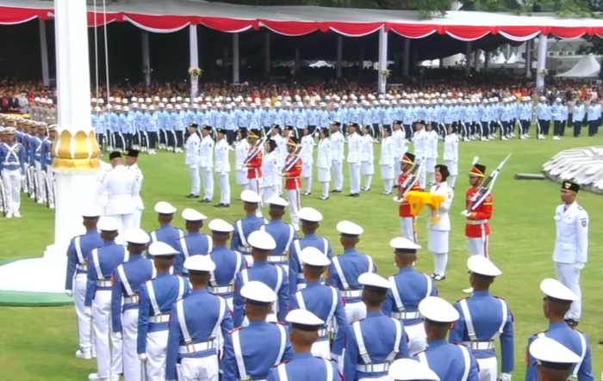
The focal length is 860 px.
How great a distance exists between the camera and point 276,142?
16812 mm

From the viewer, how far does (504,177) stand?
20.6 metres

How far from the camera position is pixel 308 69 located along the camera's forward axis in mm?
41562

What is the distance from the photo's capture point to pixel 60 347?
8.65m

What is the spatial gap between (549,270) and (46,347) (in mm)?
6637

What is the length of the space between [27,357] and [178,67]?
28.8m

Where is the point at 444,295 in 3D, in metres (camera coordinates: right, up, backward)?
(1.73, -1.27, -10.39)

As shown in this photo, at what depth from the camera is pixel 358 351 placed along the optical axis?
5184 millimetres

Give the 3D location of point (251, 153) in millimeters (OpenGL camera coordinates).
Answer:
(-919, 675, -15680)

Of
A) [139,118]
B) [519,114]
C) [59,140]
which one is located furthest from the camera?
[519,114]

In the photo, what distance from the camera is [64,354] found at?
8438 mm

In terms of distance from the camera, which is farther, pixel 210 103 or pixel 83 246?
pixel 210 103

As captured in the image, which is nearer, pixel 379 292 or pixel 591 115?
pixel 379 292

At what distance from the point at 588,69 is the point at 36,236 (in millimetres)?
41743

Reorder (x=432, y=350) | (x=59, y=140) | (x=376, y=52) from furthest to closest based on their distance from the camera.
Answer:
(x=376, y=52), (x=59, y=140), (x=432, y=350)

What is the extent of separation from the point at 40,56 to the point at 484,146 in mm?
17497

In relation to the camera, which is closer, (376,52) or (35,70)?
(35,70)

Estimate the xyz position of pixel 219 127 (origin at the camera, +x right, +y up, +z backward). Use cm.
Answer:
(-239, 183, -2497)

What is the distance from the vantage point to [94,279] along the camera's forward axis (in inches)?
295

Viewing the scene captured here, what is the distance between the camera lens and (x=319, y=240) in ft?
24.8

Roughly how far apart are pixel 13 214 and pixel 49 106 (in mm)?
8820

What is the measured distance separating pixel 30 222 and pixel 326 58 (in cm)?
2973

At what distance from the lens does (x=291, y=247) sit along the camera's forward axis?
25.1 ft
